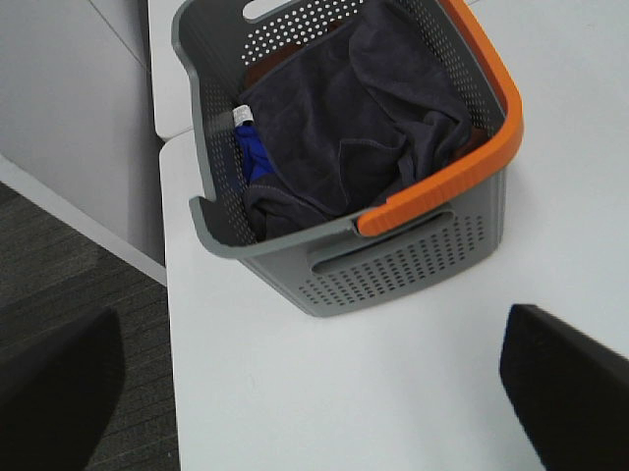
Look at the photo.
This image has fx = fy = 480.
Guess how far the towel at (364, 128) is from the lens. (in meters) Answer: 0.567m
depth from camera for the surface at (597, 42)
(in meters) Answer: 0.573m
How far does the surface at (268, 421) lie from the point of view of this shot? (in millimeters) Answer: 483mm
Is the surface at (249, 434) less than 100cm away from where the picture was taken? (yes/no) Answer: yes
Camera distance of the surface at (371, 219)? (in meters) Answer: 0.333m
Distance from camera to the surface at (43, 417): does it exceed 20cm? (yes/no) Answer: no
